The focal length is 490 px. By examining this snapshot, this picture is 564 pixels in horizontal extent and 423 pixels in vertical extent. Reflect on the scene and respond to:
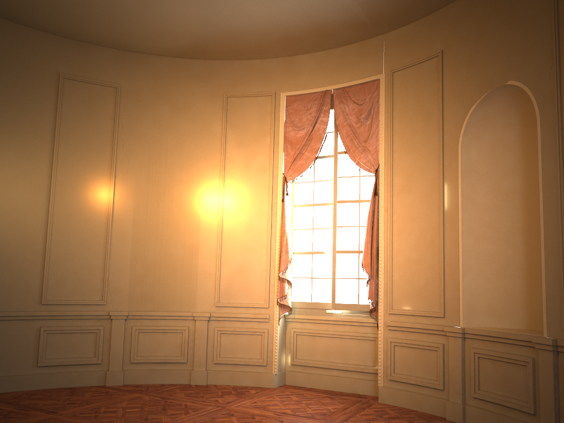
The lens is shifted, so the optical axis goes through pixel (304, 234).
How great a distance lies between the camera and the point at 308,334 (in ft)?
20.2

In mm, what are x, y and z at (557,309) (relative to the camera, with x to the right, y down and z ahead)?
(1966, 584, 3793)

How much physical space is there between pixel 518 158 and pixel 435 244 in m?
1.16

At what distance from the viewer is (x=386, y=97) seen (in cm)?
571

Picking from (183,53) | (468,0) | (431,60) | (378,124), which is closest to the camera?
(468,0)

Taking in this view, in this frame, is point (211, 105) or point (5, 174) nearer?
point (5, 174)

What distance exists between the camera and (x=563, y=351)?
3687mm

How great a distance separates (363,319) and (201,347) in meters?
2.07

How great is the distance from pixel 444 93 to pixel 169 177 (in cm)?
354

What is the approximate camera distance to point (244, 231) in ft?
20.7

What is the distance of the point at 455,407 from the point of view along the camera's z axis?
4630 mm

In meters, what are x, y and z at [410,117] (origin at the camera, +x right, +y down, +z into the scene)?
(1.18, -1.31, 5.46)

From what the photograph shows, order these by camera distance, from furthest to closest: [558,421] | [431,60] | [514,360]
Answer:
[431,60]
[514,360]
[558,421]

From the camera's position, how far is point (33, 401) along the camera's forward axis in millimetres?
5060

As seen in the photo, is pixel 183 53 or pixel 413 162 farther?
pixel 183 53

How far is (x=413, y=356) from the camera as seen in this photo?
16.9 ft

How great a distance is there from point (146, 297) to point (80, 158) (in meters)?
1.91

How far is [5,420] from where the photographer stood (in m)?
4.34

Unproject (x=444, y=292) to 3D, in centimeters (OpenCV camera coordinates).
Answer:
(142, 59, 493)

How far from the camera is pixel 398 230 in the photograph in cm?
543

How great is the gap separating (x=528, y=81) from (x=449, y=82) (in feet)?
3.28

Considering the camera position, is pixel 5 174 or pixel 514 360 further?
pixel 5 174

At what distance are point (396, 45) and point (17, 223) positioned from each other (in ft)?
15.9
